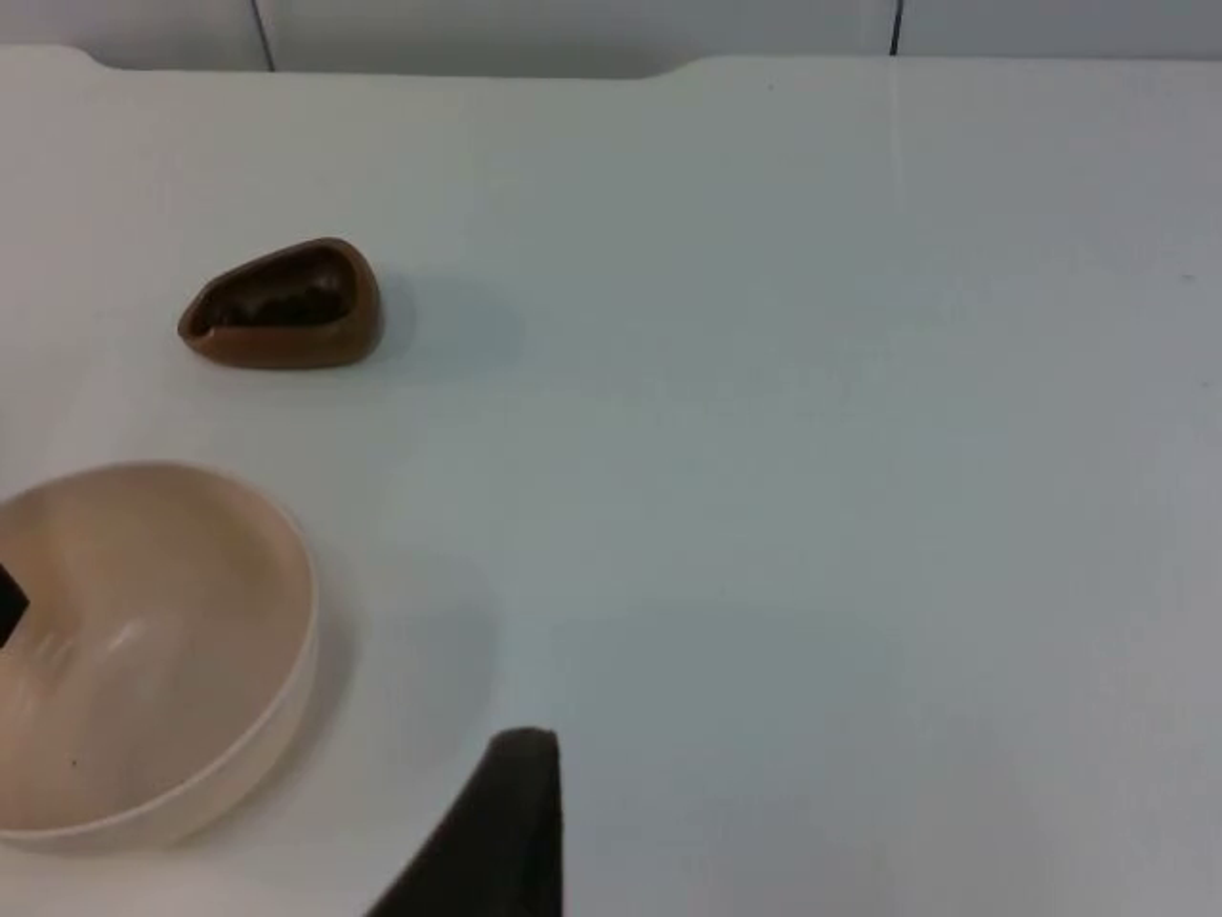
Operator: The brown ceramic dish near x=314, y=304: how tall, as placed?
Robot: about 3.2 cm
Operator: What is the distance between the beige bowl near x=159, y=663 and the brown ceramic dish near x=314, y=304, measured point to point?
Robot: about 19.6 cm
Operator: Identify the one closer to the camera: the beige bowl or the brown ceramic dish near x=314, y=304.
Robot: the beige bowl
